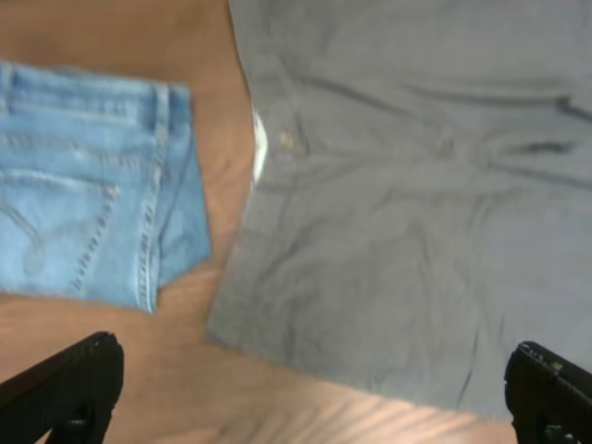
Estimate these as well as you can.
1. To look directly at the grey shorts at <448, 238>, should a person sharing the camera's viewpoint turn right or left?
right
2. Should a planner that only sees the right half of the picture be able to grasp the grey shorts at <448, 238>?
yes
